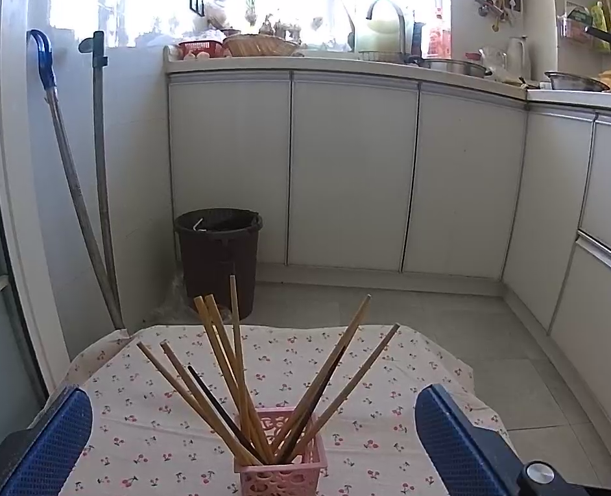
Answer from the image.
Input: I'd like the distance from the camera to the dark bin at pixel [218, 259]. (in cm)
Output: 107.4 cm
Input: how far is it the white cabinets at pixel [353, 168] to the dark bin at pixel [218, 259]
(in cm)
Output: 51.9 cm
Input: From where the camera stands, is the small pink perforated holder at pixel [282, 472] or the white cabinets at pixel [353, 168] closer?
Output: the small pink perforated holder
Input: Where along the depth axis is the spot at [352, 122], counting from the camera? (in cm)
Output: 121.0 cm
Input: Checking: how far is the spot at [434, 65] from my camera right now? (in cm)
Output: 131.1 cm
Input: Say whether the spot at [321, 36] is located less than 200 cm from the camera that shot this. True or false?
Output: true
